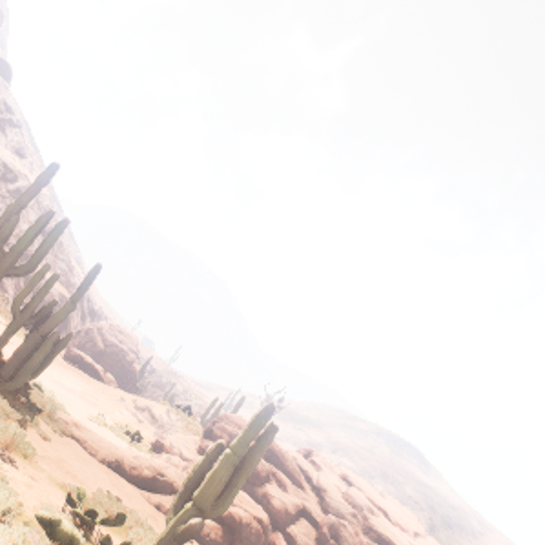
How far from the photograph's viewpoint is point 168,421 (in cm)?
2678

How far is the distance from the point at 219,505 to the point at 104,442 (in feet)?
20.6

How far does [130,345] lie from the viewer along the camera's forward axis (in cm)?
4989

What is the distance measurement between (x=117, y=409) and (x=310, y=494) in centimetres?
829

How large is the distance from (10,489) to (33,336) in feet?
22.3

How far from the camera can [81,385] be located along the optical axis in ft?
82.3

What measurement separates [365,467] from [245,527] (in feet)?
214

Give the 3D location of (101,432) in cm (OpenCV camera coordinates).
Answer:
(-595, 530, 2018)

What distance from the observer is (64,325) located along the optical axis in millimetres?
47696

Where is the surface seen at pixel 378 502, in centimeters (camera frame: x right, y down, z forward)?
(389, 908, 2738)

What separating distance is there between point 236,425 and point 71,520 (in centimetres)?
1688

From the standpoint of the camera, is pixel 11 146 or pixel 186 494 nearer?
pixel 186 494

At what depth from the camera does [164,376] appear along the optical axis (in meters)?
65.7

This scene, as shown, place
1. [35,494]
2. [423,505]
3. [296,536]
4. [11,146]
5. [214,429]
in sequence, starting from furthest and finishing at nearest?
[423,505] > [11,146] > [214,429] > [296,536] > [35,494]

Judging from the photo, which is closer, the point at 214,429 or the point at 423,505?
the point at 214,429

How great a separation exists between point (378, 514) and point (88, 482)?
16044 millimetres

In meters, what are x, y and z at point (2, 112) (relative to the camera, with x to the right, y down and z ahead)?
(-27.06, -15.96, 52.90)

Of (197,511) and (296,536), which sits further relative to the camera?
(296,536)

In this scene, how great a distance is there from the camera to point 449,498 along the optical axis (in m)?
86.5

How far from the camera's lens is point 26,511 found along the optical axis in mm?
8106

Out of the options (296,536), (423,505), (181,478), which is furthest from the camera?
(423,505)

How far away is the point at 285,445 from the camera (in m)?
77.8

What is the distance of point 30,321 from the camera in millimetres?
14282
